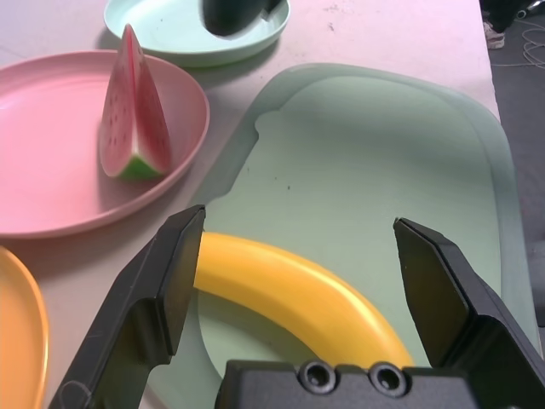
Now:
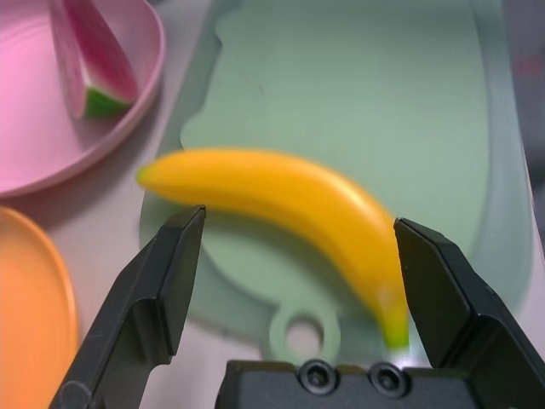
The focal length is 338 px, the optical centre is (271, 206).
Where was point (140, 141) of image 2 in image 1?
[160, 210]
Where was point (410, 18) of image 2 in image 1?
[435, 155]
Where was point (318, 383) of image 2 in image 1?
on the gripper
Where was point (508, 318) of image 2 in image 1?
on the gripper
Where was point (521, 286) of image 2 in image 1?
out of view
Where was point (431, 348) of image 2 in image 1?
on the gripper
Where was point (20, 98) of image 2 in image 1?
[55, 142]
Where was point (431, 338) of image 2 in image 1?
on the gripper
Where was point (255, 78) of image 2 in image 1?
[283, 176]
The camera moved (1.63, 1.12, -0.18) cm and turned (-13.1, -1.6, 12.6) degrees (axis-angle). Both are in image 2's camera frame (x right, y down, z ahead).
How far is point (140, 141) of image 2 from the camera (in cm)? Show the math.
Same point in image 1: (160, 210)
Lens distortion: small
Corrected for the turn = (160, 210) rotated by (13.1, 1.6, -12.6) degrees = (164, 156)
Parallax in x = 164 - 140 = 24 px
Pixels from centre = 164 - 271 = -107 px
Depth = (focal length · move right - pixels from centre · move ahead) / parallax = (338 · 1.63 - (-107) · (-0.18)) / 24 = (550.94 - 19.26) / 24 = 531.68 / 24 = 22.2 cm
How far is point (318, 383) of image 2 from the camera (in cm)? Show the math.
Same point in image 1: it moves with the camera, so can't triangulate
Depth ≈ 6.0 cm
